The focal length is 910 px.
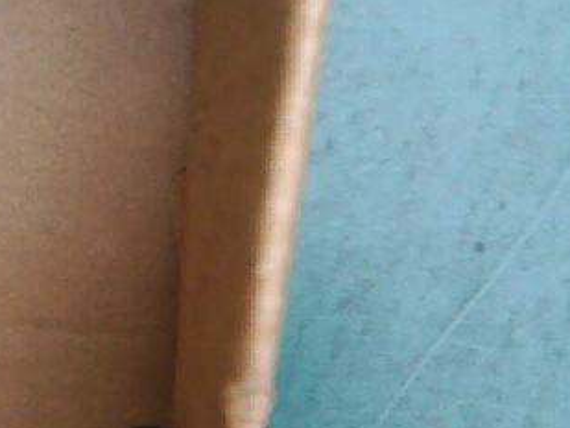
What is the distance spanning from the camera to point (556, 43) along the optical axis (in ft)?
0.582

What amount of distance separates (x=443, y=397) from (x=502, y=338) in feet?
0.052

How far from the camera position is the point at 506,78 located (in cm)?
17.6

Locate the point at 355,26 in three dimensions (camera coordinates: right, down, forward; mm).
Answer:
(13, -34, 172)

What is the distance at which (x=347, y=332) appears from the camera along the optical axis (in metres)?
0.174

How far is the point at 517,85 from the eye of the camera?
6.96 inches

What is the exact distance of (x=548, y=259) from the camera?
180 millimetres

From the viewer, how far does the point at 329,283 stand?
0.568ft

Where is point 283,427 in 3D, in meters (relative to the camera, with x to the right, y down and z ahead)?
(0.000, 0.041, 0.173)

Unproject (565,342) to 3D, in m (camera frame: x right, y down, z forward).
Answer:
(0.053, 0.025, 0.181)

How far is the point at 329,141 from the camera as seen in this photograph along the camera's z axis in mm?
172

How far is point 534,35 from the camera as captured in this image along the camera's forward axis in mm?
177

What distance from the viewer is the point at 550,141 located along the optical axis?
0.585 feet
